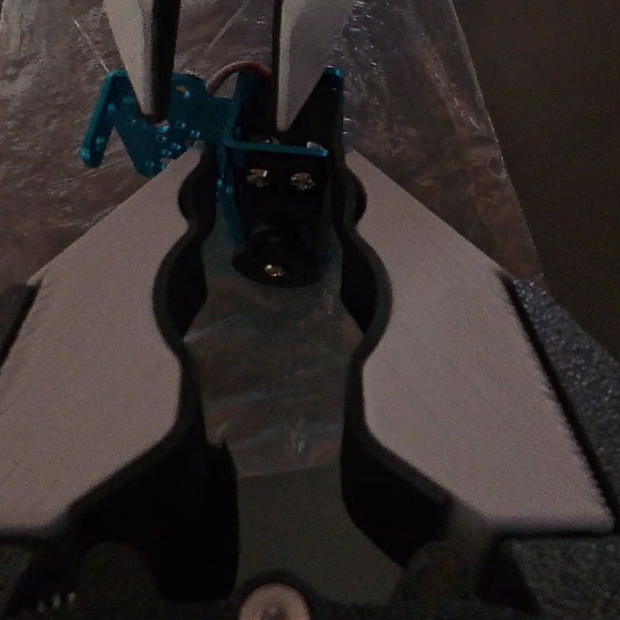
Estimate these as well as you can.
1. Find the distance between the black servo at pixel <276, 222> and the camera.
14.2 centimeters
2. Find the distance between the point at <218, 81> and the camera.
21.7 centimeters
3. Find the distance between the plastic bag at pixel <418, 31> and the camera.
22.2 centimeters
4. Find the distance between the point at <303, 210> and the camera.
14.1 centimeters
5. Find the distance between the point at <99, 383> and the camera.
7.9 centimeters
6. Find the distance between the point at <290, 562> and the camera.
16.4 centimeters
7. Along the viewing direction, how far away is the point at <450, 459>?
7.3 centimeters
8. Distance of the point at <382, 95> from the lens?
21.2 centimeters
